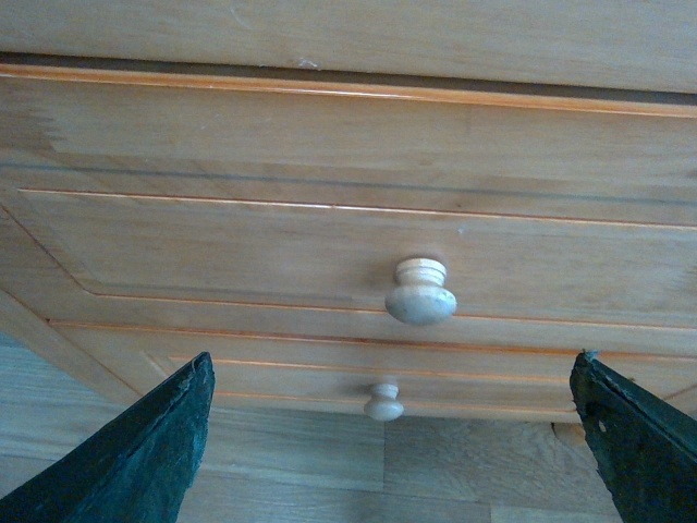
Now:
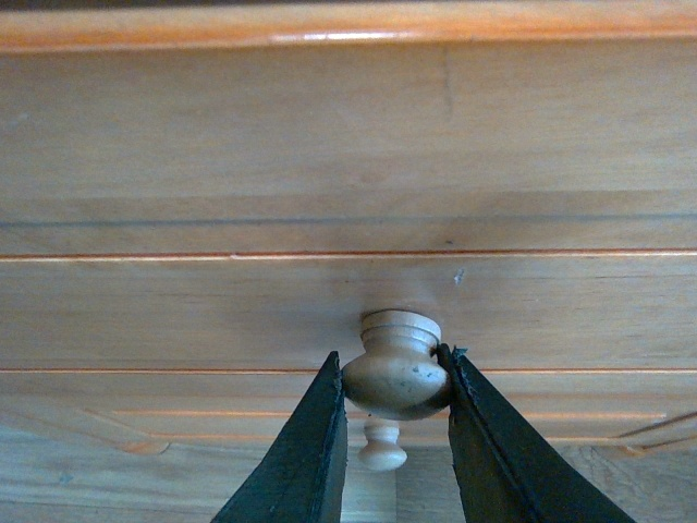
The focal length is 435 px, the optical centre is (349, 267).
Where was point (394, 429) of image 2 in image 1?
[394, 387]
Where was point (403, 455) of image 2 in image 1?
[401, 408]
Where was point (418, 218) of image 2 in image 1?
[439, 184]
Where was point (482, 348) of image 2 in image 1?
[468, 287]
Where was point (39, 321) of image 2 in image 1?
[186, 247]
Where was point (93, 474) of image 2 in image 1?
hidden
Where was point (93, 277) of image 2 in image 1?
[245, 212]
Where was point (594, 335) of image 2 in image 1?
[538, 278]
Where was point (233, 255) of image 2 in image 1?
[335, 205]
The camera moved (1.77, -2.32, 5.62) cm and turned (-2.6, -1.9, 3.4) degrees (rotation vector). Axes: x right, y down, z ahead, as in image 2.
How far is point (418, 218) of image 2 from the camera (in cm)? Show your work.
Match in image 1: (439, 184)
Lens distortion: small
Corrected for the turn = (439, 184) rotated by (2.6, 1.9, -3.4) degrees = (449, 157)
Parallax in y = 157 - 218 = -61 px
Pixels from centre = 157 - 267 = -110 px
Depth = (focal length · move down - pixels from centre · move ahead) / parallax = (435 · (-2.32) - (-110) · 5.62) / (-61) = (-1009.2 - (-618.2)) / (-61) = -391 / (-61) = 6.4 cm
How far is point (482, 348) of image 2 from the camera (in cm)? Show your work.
Match in image 1: (468, 287)
Lens distortion: small
Corrected for the turn = (468, 287) rotated by (2.6, 1.9, -3.4) degrees = (484, 260)
Parallax in y = 260 - 348 = -88 px
Pixels from centre = 260 - 267 = -7 px
Depth = (focal length · move down - pixels from centre · move ahead) / parallax = (435 · (-2.32) - (-7) · 5.62) / (-88) = (-1009.2 - (-39.34)) / (-88) = -969.86 / (-88) = 11.0 cm
